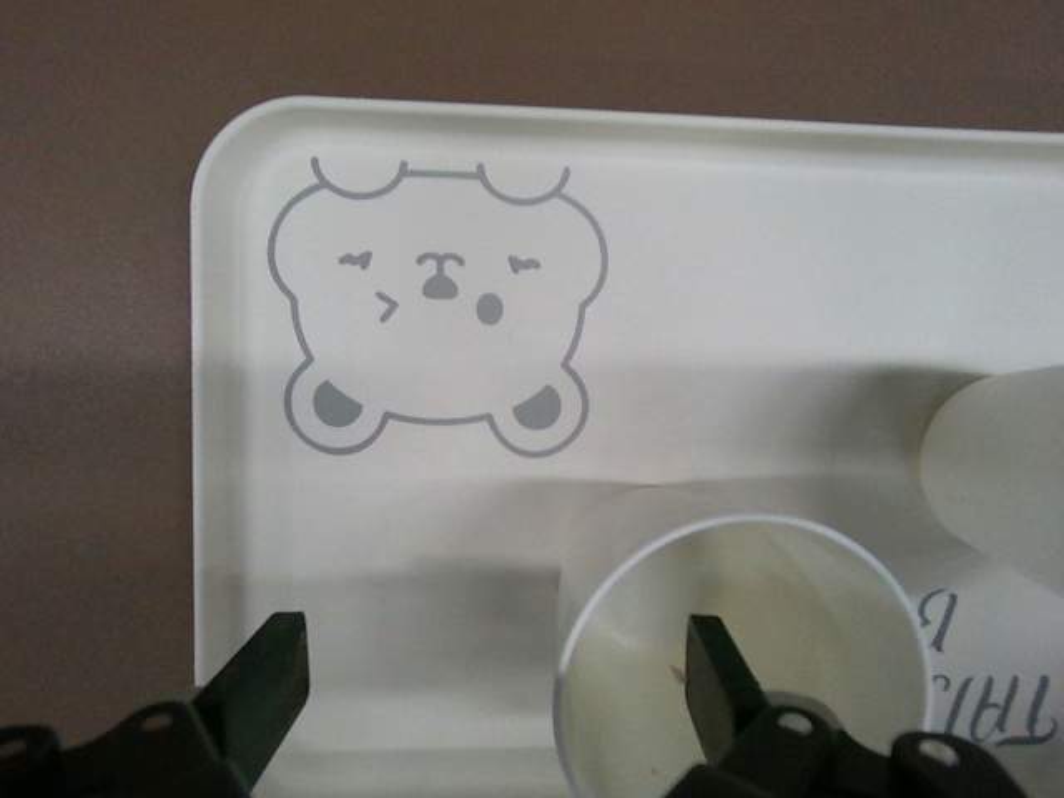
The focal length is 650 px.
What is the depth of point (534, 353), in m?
0.20
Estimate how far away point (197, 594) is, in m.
0.19
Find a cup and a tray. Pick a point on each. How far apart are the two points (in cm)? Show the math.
Cup: at (822, 622), depth ≈ 17.9 cm
Tray: at (629, 300), depth ≈ 20.3 cm
Difference in the image plane ≈ 10.7 cm
Depth difference = 20.3 - 17.9 = 2.4 cm
Distance = √(difference in the image plane² + depth difference²) = √(10.7² + 2.4²) = 11.0 cm
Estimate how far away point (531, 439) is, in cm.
20.3
